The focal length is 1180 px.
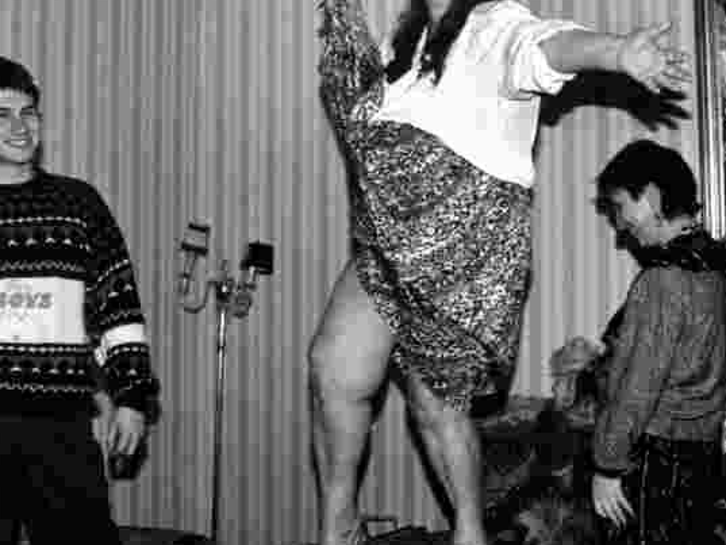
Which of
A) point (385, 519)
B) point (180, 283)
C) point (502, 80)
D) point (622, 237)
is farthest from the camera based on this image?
point (180, 283)

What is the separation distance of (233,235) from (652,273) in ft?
8.23

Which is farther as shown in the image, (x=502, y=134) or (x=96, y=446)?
(x=96, y=446)

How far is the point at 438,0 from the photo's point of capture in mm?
2279

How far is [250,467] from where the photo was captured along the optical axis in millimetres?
4661

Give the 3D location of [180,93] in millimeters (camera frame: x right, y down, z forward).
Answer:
(-744, -726, 4834)

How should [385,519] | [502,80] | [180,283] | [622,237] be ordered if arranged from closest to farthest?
[502,80]
[385,519]
[622,237]
[180,283]

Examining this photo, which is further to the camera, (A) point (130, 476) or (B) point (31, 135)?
(A) point (130, 476)

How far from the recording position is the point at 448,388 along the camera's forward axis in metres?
2.27

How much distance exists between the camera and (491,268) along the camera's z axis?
7.10 ft

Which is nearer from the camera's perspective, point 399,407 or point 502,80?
point 502,80

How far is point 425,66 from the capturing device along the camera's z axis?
2206 millimetres

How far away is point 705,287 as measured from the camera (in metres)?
2.60

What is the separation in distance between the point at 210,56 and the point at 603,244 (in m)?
1.88

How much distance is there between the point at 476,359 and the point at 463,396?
0.32 ft

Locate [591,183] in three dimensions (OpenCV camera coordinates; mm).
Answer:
(782, -304, 4073)

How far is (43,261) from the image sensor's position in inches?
107

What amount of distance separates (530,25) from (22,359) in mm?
1365

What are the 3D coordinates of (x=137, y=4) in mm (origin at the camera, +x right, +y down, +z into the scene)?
(-878, -1039, 4619)

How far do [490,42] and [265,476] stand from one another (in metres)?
2.85

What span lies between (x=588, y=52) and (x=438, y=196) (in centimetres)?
38

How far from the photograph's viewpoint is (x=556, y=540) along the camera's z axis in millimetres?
3453

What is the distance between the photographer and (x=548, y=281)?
163 inches
